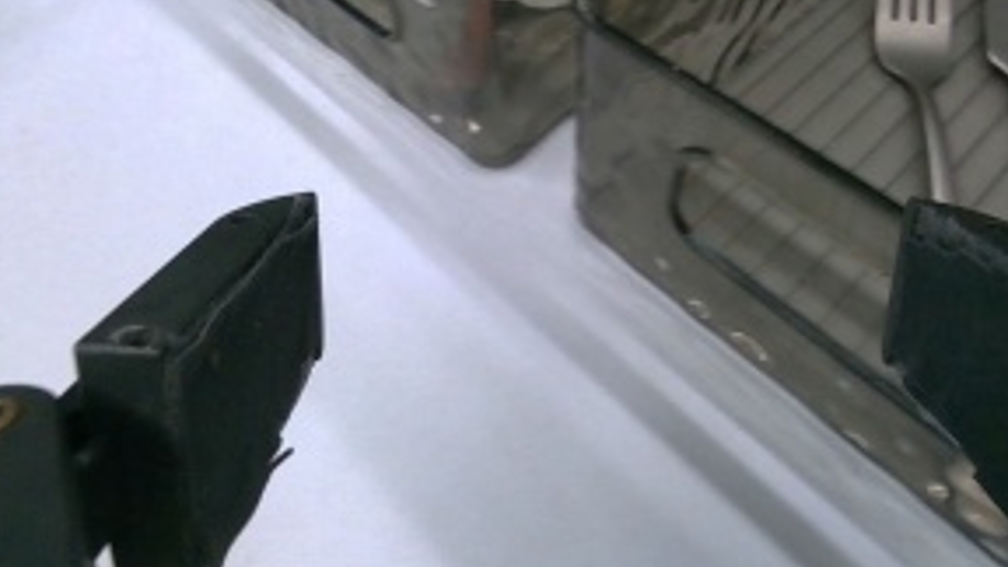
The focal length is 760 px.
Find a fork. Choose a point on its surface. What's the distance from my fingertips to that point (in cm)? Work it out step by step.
Where the fingertips would meet: pixel (587, 223), depth ≈ 11.2 cm
Fork: pixel (911, 12), depth ≈ 25.4 cm
Ahead = object depth - fingertip depth = 25.4 - 11.2 = 14.2 cm
Right of the fingertips ≈ 12.0 cm
Down from the fingertips ≈ -6.2 cm
Distance = √(ahead² + right² + down²) = √(14.2² + 12.0² + (-6.2)²) = 19.6 cm
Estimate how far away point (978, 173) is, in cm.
21.7
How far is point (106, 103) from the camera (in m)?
0.253
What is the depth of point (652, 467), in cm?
17.3
